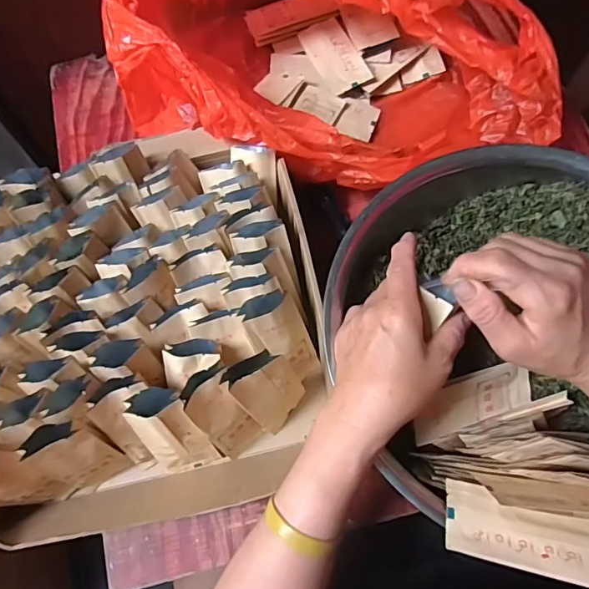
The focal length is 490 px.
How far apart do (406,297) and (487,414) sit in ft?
0.500

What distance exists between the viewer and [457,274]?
328 mm

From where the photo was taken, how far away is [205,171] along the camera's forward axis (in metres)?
0.482

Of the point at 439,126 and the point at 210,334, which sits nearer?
the point at 210,334

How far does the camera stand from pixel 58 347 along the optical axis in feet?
1.317

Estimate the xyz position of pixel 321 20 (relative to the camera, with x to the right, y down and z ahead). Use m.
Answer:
(0.032, -0.341, 0.614)

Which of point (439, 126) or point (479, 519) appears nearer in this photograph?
point (479, 519)

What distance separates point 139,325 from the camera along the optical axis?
42.2cm

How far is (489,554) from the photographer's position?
1.104 ft

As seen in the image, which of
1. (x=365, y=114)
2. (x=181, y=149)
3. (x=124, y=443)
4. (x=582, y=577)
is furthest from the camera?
(x=365, y=114)

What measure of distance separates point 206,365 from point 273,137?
0.701ft

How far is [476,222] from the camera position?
0.491 meters

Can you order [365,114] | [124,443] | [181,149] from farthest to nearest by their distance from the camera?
[365,114] → [181,149] → [124,443]

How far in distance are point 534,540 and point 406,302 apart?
18.5 cm

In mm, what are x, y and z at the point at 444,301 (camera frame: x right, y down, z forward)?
(110, 5, 366)

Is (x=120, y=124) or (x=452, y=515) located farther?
(x=120, y=124)

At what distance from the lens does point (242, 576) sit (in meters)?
0.338

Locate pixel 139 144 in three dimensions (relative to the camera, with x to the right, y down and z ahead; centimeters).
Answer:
(-15.6, -15.0, 48.9)

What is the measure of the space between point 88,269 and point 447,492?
1.141ft

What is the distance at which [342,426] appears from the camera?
0.338 m

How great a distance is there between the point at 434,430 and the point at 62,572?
2.501 ft

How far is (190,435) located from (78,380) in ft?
0.338

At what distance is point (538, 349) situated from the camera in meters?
0.319
